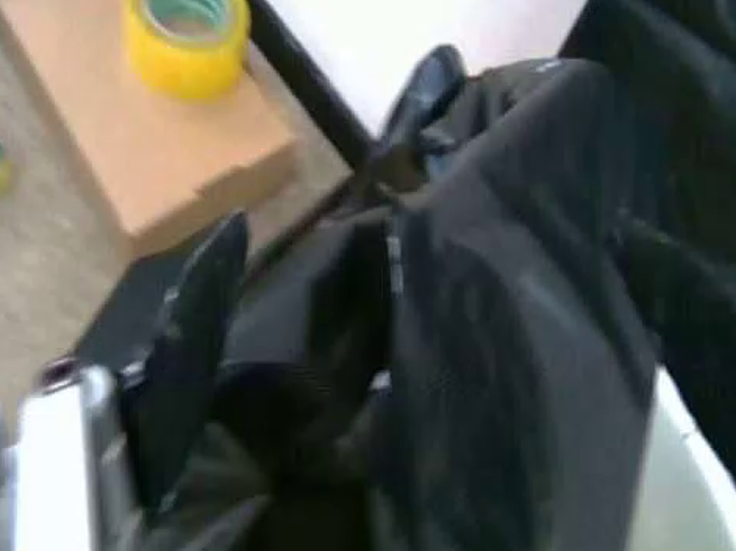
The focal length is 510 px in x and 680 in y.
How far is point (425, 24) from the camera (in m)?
0.480
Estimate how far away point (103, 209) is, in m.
0.452
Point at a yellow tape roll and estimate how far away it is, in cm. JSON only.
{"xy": [197, 0], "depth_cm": 53.9}
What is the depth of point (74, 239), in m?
0.466
